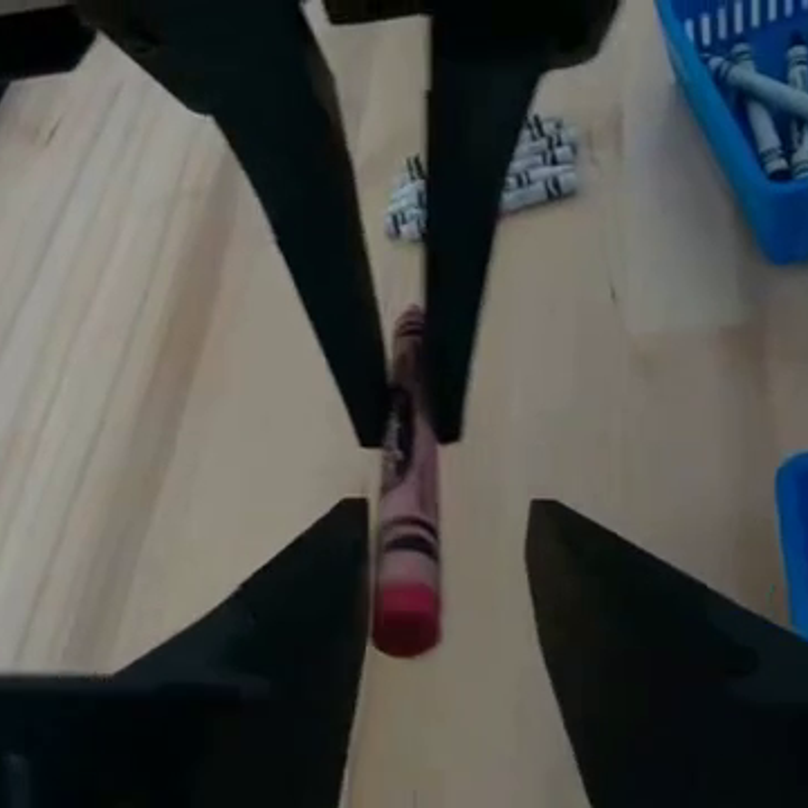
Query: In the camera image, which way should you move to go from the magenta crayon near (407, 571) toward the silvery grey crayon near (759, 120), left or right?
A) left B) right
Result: B) right
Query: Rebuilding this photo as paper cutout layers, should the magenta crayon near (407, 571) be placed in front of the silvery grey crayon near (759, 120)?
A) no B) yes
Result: B) yes
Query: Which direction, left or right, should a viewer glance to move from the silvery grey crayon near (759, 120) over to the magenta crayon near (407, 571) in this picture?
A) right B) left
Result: B) left
